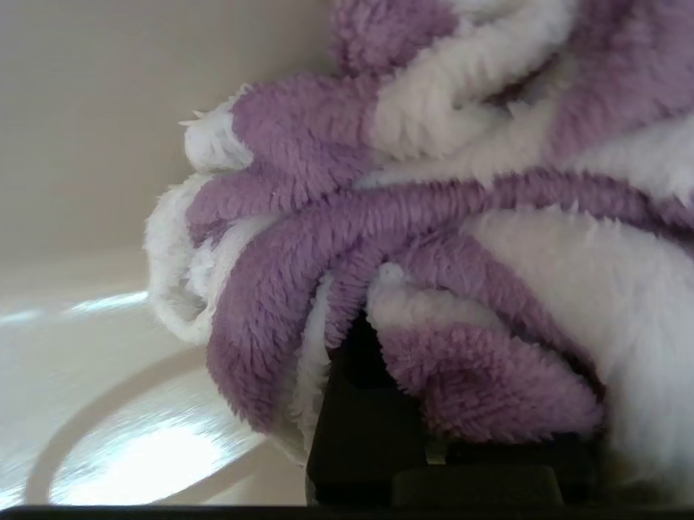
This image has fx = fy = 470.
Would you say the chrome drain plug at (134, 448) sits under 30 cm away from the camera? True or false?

True.

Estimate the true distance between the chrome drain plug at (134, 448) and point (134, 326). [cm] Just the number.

4.4

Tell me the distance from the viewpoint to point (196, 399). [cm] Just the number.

17.0

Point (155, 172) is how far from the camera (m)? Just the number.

0.148

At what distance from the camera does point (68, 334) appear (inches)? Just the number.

6.8

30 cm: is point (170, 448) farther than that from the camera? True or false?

False.

